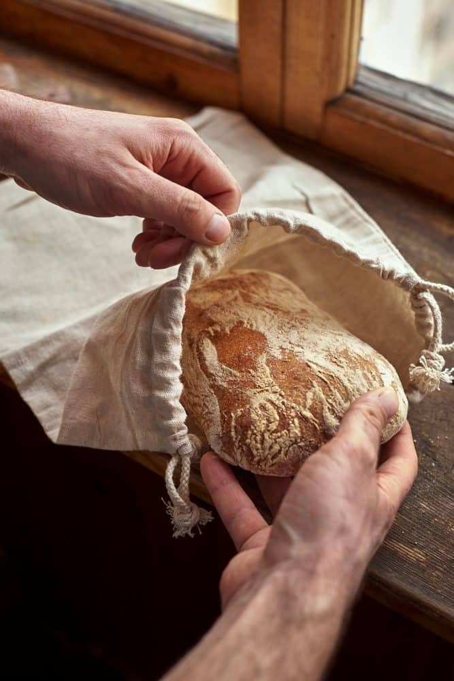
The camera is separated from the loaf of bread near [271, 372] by 77.2 cm.
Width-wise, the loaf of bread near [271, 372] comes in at 17.5 cm.
